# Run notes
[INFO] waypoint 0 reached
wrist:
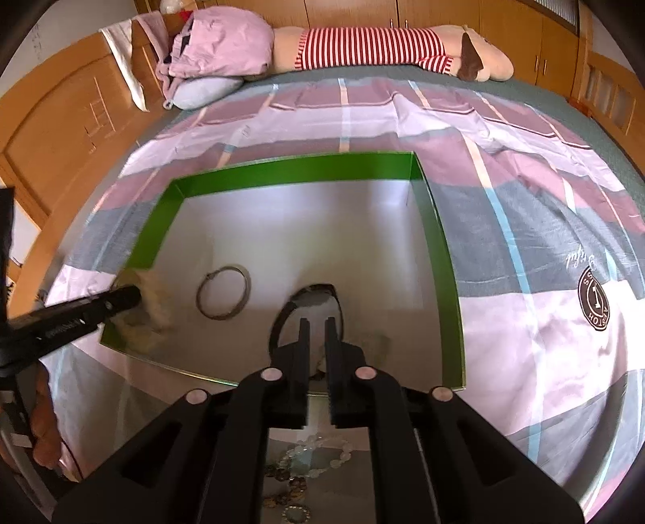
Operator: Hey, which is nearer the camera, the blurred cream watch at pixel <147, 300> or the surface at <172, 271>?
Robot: the blurred cream watch at pixel <147, 300>
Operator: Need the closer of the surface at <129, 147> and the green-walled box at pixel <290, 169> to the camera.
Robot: the green-walled box at pixel <290, 169>
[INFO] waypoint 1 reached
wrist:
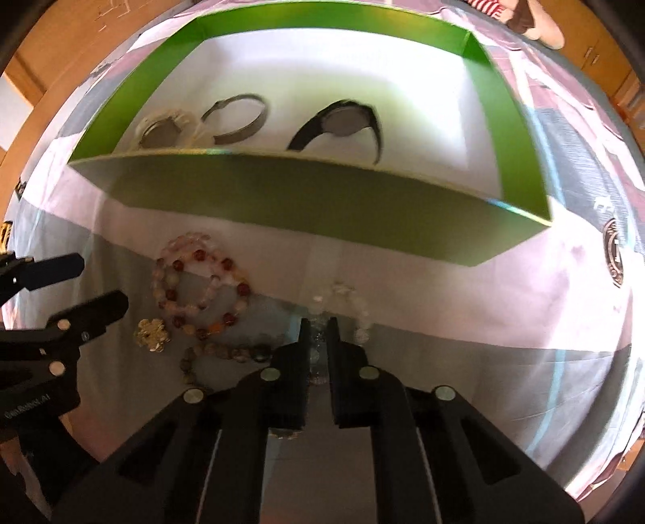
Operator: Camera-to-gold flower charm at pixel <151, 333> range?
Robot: 12.7 cm
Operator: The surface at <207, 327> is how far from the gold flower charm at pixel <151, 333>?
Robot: 4.1 cm
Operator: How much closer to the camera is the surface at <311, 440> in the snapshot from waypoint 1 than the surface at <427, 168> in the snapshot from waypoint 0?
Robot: 17.9 cm
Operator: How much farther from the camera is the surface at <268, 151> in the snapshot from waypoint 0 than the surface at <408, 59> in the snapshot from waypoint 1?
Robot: 20.6 cm
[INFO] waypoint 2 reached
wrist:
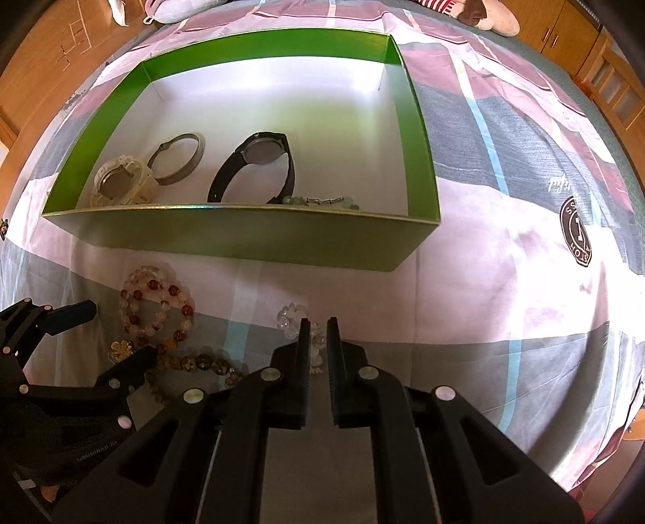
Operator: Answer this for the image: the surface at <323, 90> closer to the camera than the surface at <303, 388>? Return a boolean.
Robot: false
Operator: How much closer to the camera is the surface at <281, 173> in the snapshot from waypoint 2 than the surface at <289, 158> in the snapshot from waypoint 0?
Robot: 4.5 cm
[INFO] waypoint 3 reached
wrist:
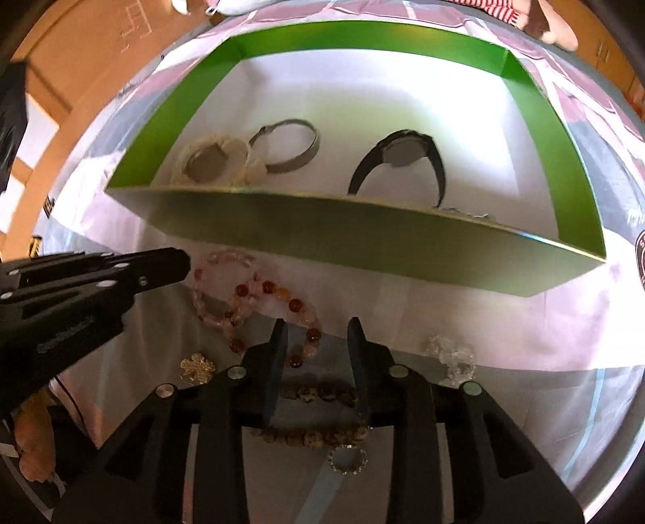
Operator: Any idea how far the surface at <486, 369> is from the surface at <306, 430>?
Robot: 10.9 cm
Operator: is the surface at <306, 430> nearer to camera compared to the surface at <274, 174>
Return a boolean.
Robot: true
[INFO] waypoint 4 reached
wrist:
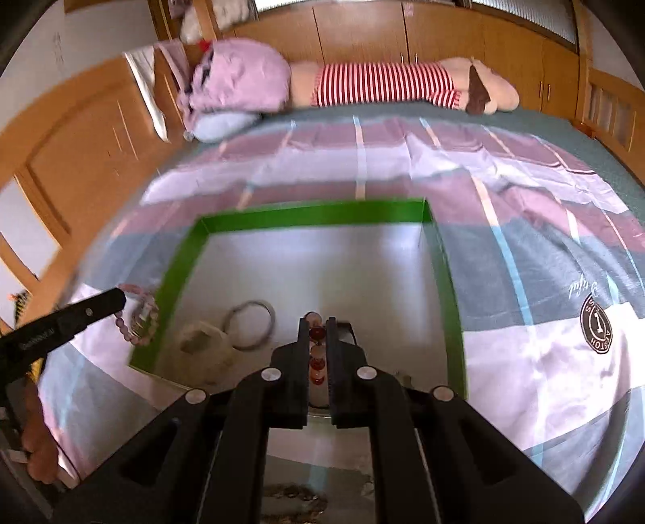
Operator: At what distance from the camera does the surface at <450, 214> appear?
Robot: 31.1 cm
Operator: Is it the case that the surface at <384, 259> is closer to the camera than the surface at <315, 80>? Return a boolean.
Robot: true
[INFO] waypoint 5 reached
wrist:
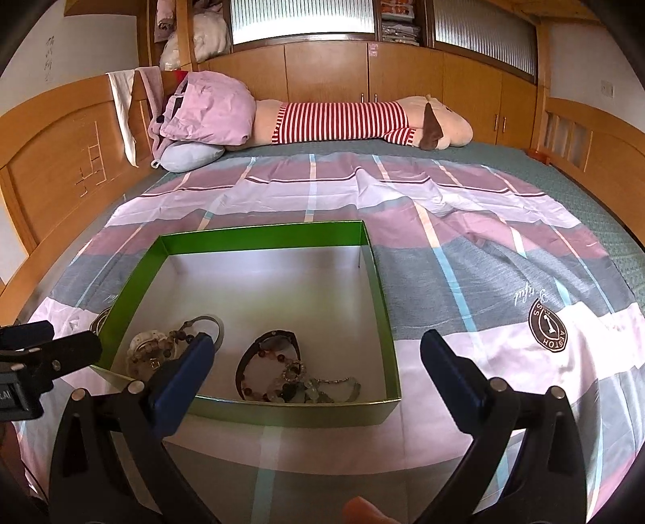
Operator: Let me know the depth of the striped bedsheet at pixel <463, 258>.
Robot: 31.7 cm
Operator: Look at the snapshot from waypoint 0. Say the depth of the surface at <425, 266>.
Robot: 19.5 cm
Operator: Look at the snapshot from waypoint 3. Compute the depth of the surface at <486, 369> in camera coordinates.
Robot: 10.9 cm
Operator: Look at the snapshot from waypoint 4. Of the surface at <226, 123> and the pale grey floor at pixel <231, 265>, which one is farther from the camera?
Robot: the surface at <226, 123>
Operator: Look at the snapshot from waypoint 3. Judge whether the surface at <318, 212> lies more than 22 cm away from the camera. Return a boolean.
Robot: false
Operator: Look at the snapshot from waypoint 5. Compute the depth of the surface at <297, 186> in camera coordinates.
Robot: 54.3 cm
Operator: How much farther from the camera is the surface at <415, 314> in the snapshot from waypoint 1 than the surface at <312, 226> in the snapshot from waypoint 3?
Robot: 3.1 cm
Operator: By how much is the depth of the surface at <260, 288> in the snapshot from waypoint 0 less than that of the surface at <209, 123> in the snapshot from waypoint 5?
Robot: 42.6 cm
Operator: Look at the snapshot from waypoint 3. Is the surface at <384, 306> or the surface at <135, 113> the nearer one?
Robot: the surface at <384, 306>
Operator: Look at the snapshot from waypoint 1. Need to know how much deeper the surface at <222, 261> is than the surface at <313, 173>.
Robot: 6.0 cm
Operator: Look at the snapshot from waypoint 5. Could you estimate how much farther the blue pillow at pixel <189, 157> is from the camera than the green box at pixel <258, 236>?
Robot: 41.3 cm
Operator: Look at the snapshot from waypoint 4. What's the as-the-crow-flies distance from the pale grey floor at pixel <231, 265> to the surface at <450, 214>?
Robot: 31.1 cm
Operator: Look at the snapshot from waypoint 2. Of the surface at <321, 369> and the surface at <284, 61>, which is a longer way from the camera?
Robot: the surface at <284, 61>
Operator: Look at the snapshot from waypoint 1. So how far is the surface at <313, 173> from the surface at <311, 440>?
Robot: 13.6 cm
